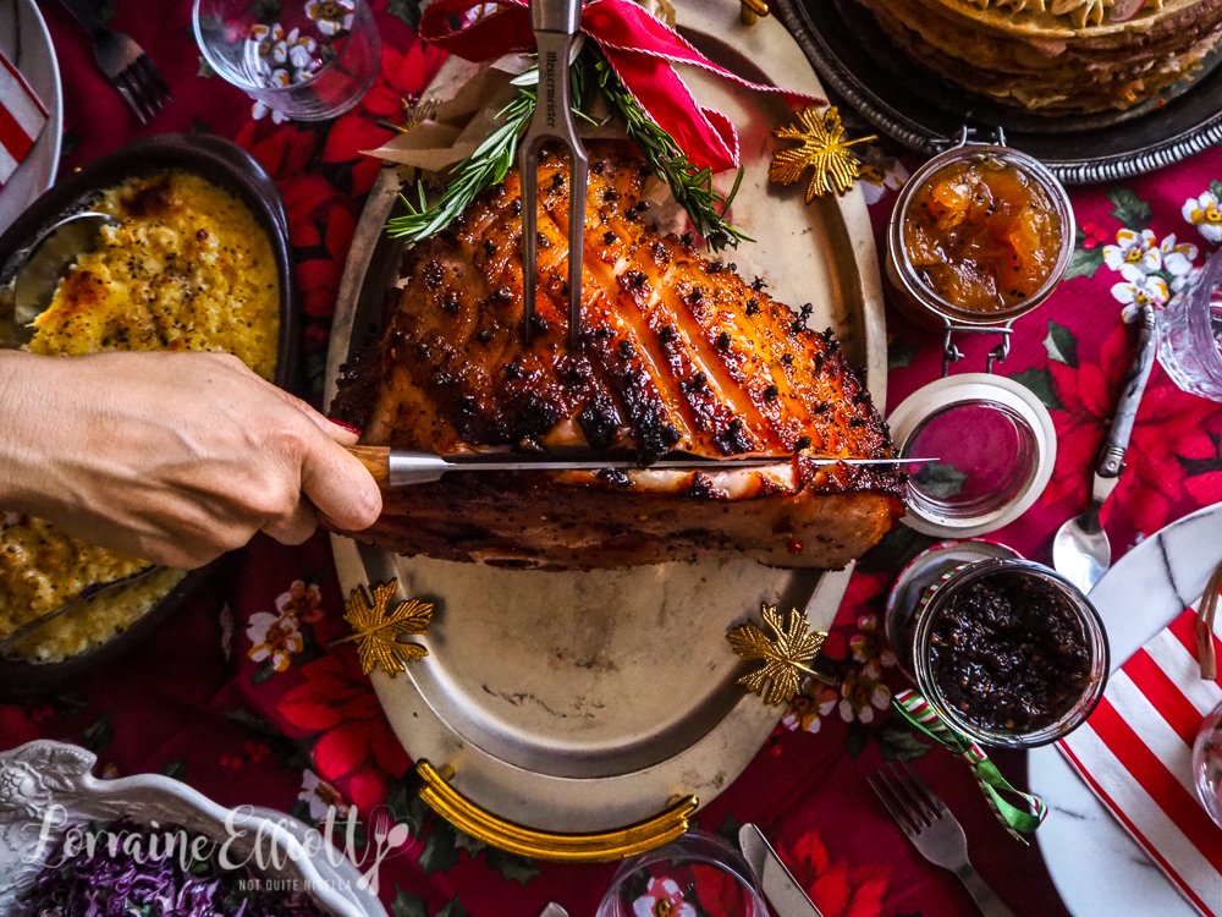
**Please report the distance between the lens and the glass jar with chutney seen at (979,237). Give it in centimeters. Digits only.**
66.4

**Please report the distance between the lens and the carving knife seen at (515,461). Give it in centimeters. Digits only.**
56.2

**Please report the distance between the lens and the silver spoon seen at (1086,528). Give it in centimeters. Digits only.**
69.8

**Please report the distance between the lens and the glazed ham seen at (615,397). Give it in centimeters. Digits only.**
56.9

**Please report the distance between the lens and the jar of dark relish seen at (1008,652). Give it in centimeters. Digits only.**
64.7

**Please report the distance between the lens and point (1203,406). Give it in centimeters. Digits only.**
70.6

